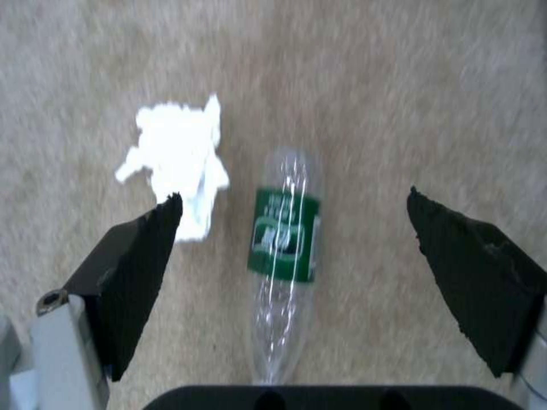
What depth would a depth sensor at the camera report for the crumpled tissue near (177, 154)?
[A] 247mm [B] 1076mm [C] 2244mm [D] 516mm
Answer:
[A] 247mm
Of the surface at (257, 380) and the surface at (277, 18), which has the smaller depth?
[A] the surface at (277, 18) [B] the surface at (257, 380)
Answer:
[B] the surface at (257, 380)
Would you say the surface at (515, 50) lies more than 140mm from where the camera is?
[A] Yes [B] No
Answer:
[A] Yes
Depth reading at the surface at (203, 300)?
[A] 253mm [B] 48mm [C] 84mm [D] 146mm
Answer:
[A] 253mm
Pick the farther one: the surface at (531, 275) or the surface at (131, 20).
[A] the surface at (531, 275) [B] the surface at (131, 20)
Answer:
[B] the surface at (131, 20)
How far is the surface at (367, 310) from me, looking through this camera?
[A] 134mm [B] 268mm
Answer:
[B] 268mm
